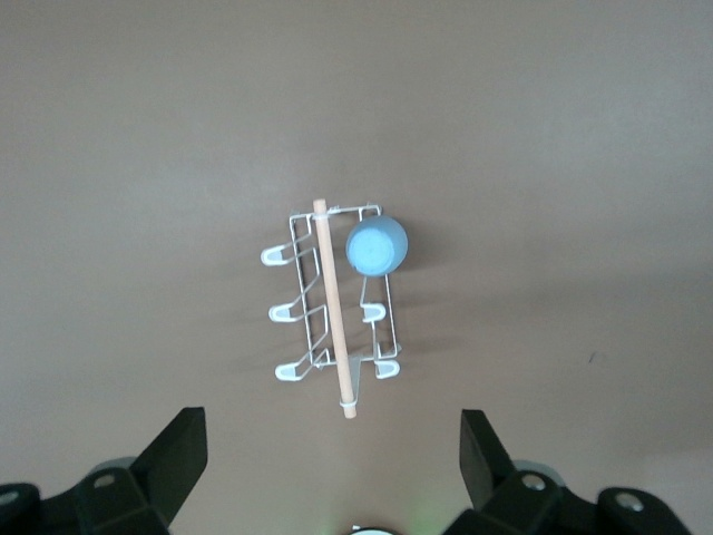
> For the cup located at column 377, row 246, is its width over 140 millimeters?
no
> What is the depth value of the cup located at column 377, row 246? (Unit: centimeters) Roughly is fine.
48
